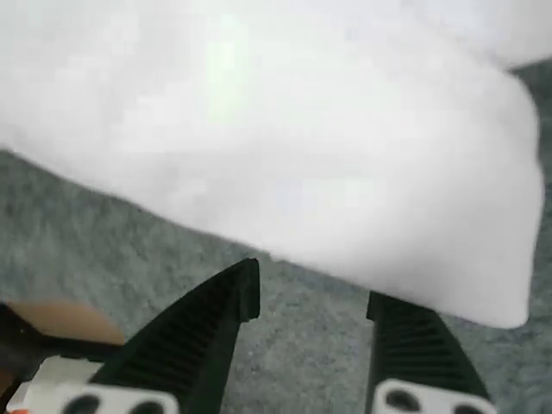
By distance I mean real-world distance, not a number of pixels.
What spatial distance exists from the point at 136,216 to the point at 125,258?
0.020m

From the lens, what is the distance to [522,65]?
0.092 meters

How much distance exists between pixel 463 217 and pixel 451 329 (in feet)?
0.180

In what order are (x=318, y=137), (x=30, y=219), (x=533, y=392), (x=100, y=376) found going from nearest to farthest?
(x=100, y=376) < (x=318, y=137) < (x=30, y=219) < (x=533, y=392)

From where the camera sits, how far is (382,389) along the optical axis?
0.075m

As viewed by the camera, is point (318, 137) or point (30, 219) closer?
point (318, 137)

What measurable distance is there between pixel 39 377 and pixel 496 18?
0.220 m

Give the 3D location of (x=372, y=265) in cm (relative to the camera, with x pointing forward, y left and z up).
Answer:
(13.2, -3.0, -2.0)

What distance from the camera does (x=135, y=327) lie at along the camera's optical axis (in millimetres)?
157

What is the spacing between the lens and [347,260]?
5.21 inches

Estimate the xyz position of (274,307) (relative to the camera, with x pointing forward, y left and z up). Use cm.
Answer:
(14.8, 0.3, -3.8)

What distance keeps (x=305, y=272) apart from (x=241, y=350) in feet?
0.160

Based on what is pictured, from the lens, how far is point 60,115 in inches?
4.40

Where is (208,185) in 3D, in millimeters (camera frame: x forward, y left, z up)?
(120, 23, 7)

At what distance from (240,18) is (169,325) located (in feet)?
0.251

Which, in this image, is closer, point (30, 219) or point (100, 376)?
point (100, 376)

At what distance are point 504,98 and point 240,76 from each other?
66mm

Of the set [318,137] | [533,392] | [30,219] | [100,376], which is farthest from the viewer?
[533,392]

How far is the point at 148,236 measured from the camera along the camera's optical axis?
5.22 inches

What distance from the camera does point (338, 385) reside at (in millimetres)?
171

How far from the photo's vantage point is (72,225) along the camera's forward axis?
0.131m

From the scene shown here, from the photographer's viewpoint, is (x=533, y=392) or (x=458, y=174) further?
(x=533, y=392)

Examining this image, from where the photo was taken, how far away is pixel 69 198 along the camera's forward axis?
12.5 cm
